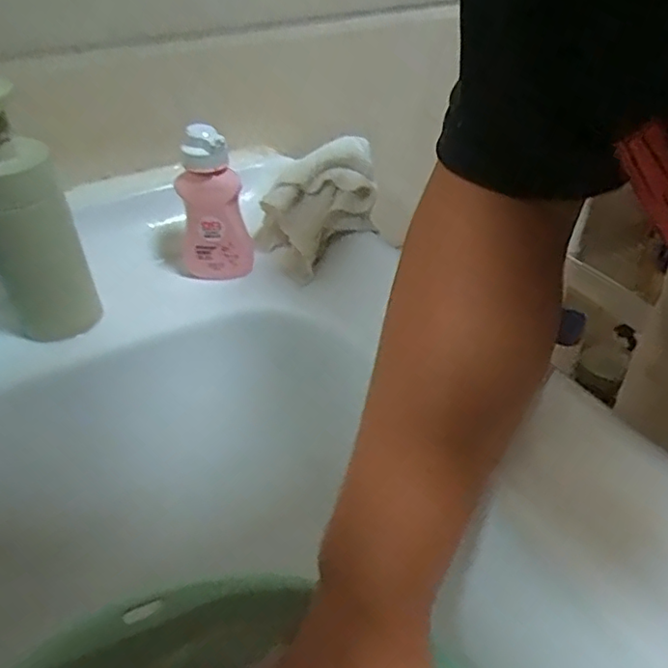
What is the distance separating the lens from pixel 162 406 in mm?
409

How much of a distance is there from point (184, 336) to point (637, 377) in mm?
400

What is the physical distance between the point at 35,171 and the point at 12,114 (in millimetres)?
31

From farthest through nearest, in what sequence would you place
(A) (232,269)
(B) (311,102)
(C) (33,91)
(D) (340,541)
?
1. (B) (311,102)
2. (A) (232,269)
3. (C) (33,91)
4. (D) (340,541)

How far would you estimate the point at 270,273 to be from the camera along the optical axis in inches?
18.01

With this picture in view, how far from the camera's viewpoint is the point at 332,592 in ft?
0.873

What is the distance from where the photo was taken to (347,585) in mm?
263

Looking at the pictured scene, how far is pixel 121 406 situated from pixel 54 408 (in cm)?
4.2

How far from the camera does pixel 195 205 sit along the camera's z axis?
0.404 meters

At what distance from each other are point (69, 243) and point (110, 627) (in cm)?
25.5

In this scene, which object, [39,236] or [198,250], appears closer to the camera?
[39,236]

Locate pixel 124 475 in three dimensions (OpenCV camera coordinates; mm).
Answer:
(-146, 98, 407)

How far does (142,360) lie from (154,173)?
0.173m

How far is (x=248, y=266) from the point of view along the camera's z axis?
17.70 inches

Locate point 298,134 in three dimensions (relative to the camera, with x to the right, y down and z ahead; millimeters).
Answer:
(-30, -172, 505)

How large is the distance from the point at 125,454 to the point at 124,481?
2.1cm

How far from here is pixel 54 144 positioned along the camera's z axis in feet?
1.165

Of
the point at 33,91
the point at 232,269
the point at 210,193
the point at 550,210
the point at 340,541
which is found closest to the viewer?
the point at 340,541

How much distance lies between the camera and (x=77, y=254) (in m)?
0.423

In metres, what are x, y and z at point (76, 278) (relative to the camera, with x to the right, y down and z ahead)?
(-0.195, -0.042, 0.443)

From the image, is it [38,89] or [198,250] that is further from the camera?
[198,250]

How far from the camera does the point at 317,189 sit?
44.9 centimetres

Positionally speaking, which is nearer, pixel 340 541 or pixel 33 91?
pixel 340 541
